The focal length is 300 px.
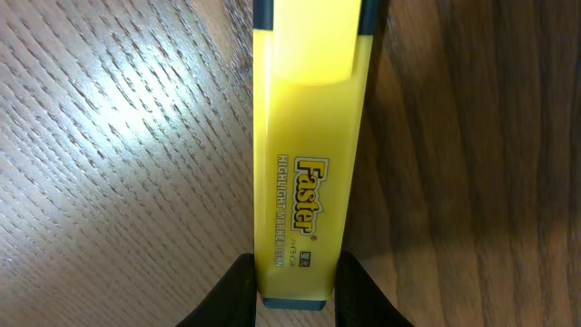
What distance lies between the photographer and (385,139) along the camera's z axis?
8.1 cm

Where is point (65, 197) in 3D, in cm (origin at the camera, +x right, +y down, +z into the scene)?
(-7.1, 1.1, 9.2)

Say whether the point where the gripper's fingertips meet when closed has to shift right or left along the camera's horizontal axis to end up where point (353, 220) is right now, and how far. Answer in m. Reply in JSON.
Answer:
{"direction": "right", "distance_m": 0.020}

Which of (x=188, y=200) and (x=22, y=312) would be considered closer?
(x=188, y=200)

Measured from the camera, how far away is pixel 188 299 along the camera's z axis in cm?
11.4

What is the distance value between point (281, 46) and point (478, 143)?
6.1cm

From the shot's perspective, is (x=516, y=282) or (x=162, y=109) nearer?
(x=162, y=109)

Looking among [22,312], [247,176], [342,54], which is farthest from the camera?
[22,312]

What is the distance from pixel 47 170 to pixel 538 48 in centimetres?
13.7

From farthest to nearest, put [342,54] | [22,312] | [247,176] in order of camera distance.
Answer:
1. [22,312]
2. [247,176]
3. [342,54]

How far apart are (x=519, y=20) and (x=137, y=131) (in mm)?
99

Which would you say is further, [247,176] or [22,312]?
[22,312]

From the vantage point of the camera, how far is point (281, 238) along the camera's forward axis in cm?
8.1

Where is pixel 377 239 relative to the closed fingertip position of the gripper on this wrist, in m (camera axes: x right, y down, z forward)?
(0.029, -0.009, 0.003)

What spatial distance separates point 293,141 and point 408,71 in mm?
33

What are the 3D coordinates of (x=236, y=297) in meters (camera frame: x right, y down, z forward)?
(-0.013, 0.030, 0.066)

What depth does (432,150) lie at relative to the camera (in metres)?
0.083

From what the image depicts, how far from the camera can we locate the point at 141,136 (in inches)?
3.22

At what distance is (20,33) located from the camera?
0.229ft

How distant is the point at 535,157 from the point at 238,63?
86mm

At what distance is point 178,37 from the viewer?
0.228 feet

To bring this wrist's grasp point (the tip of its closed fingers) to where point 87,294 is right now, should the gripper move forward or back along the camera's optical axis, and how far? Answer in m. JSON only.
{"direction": "forward", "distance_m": 0.018}

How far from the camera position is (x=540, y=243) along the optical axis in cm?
9.8

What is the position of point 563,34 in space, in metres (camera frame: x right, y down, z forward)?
(0.063, -0.030, 0.068)

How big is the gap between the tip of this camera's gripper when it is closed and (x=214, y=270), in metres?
0.030

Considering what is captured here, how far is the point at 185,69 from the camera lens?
0.073 meters

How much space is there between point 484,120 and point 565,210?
4.5 cm
